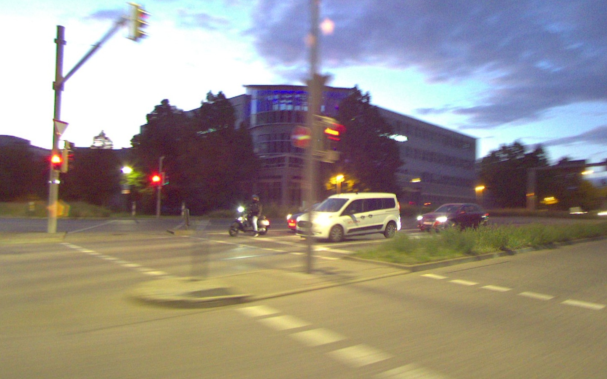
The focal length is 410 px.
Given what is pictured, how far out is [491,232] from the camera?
43.1ft

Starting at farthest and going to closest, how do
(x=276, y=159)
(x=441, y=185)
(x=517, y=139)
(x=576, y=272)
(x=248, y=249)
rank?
1. (x=517, y=139)
2. (x=441, y=185)
3. (x=276, y=159)
4. (x=248, y=249)
5. (x=576, y=272)

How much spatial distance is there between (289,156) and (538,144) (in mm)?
50473

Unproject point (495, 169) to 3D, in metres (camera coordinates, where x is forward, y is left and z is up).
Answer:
(75.96, -36.46, 3.67)

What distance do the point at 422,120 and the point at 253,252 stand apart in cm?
6314

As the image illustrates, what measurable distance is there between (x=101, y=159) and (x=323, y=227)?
165 ft

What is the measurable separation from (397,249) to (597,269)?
4.65m

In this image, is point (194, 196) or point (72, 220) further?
point (194, 196)

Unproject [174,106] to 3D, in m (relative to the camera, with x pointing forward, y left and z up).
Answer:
(44.70, 13.46, 8.43)

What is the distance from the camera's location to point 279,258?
10581 millimetres

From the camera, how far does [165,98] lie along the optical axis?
147 feet

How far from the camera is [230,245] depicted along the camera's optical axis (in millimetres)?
13779

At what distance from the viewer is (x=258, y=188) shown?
46565 millimetres

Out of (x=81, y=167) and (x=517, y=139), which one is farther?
(x=517, y=139)

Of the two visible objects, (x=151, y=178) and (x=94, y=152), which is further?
(x=94, y=152)

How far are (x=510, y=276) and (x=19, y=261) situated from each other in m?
11.1

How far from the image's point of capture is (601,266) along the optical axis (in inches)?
382

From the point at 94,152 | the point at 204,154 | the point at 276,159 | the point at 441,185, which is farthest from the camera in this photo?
the point at 441,185

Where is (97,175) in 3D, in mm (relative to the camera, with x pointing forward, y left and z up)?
(58160, 27582, 1743)

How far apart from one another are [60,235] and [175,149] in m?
28.6

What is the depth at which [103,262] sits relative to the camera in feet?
33.1

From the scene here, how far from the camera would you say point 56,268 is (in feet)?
30.8

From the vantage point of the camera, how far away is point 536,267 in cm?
946
